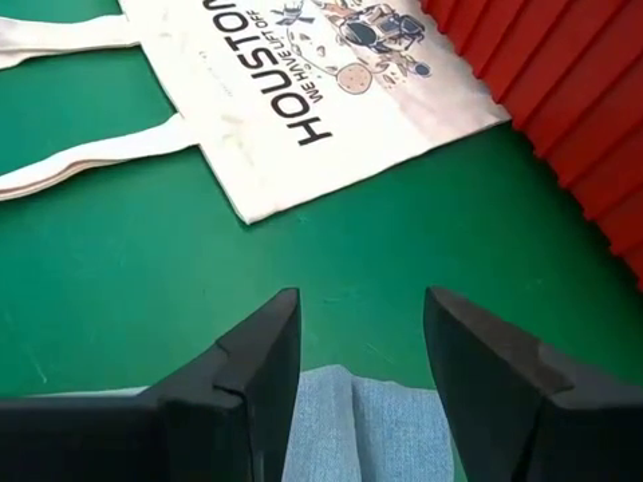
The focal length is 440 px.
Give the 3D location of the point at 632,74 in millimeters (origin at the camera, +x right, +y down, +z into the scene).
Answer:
(204, -109, 283)

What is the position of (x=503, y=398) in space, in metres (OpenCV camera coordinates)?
(0.030, 0.026, 0.070)

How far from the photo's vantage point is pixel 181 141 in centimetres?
32.2

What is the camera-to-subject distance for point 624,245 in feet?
1.051

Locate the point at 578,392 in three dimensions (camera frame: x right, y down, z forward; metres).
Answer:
(0.035, 0.021, 0.059)

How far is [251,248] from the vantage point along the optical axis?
293mm

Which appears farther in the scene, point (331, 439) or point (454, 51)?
point (454, 51)

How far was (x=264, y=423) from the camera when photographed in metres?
0.068

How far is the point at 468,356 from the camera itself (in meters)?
0.082

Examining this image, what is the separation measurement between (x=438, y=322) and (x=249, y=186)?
0.239 meters

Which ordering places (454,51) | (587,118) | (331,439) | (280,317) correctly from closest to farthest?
(280,317) < (331,439) < (587,118) < (454,51)

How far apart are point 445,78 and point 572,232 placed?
7.21 inches

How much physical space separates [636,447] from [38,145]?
0.355 metres

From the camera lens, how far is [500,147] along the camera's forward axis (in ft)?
1.279

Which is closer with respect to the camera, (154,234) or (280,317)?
(280,317)

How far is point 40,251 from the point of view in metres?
0.263

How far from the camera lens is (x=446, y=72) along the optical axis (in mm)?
420

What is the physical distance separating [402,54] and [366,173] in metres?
0.158

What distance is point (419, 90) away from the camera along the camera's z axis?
0.401 m

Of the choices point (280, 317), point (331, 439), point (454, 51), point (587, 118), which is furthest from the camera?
point (454, 51)

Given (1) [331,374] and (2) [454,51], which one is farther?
(2) [454,51]

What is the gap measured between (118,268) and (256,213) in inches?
3.77

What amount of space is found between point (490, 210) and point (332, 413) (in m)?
0.210
